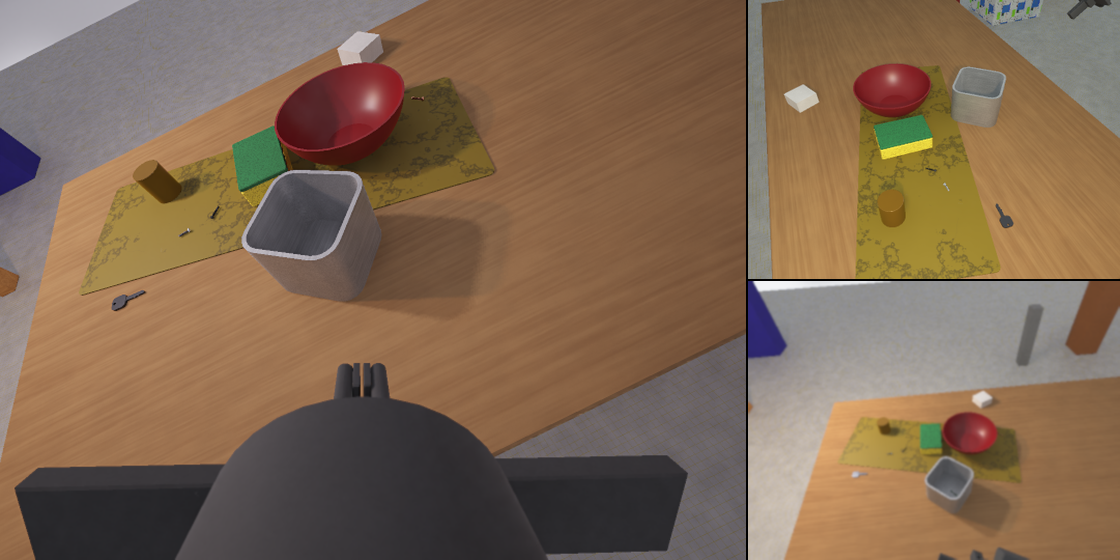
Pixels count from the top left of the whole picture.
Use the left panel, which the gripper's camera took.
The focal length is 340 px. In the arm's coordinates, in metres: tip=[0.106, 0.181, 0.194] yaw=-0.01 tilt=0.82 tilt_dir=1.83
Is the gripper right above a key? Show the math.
Key: pixel (124, 300)
Going straight down, the gripper lands at: (425, 439)
Offset right in the picture ~ -0.371 m
Offset up in the picture ~ 0.179 m
Picture right, in the arm's axes = (cos(yaw), sin(yaw)) = (cos(-0.01), sin(-0.01)) = (1.000, -0.010)
Picture up, in the arm's axes = (-sin(yaw), cos(yaw)) = (0.010, 1.000)
Move = offset right * picture right + offset up * picture up = -0.371 * (1.000, -0.010) + 0.179 * (0.010, 1.000) = (-0.369, 0.183) m
Target = tip + move = (0.106, 0.181) + (-0.369, 0.183) = (-0.263, 0.364) m
Length of the move = sqrt((-0.369)**2 + 0.183**2) = 0.412 m
Lined up (within 0.02 m)? 0.412 >= 0.02, so no
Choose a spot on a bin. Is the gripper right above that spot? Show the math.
Bin: pixel (311, 229)
Going straight down, the gripper lands at: (425, 439)
Offset right in the picture ~ -0.114 m
Offset up in the picture ~ 0.236 m
Picture right, in the arm's axes = (cos(yaw), sin(yaw)) = (cos(-0.01), sin(-0.01)) = (1.000, -0.010)
Picture up, in the arm's axes = (-sin(yaw), cos(yaw)) = (0.010, 1.000)
Move = offset right * picture right + offset up * picture up = -0.114 * (1.000, -0.010) + 0.236 * (0.010, 1.000) = (-0.112, 0.237) m
Target = tip + move = (0.106, 0.181) + (-0.112, 0.237) = (-0.006, 0.418) m
Length of the move = sqrt((-0.112)**2 + 0.237**2) = 0.262 m
Lined up (within 0.02 m)? 0.262 >= 0.02, so no
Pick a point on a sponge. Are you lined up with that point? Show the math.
Sponge: pixel (259, 163)
Going straight down, the gripper lands at: (425, 439)
Offset right in the picture ~ -0.183 m
Offset up in the picture ~ 0.340 m
Picture right, in the arm's axes = (cos(yaw), sin(yaw)) = (cos(-0.01), sin(-0.01)) = (1.000, -0.010)
Picture up, in the arm's axes = (-sin(yaw), cos(yaw)) = (0.010, 1.000)
Move = offset right * picture right + offset up * picture up = -0.183 * (1.000, -0.010) + 0.340 * (0.010, 1.000) = (-0.180, 0.342) m
Target = tip + move = (0.106, 0.181) + (-0.180, 0.342) = (-0.074, 0.523) m
Length of the move = sqrt((-0.180)**2 + 0.342**2) = 0.386 m
Lined up (within 0.02 m)? 0.386 >= 0.02, so no
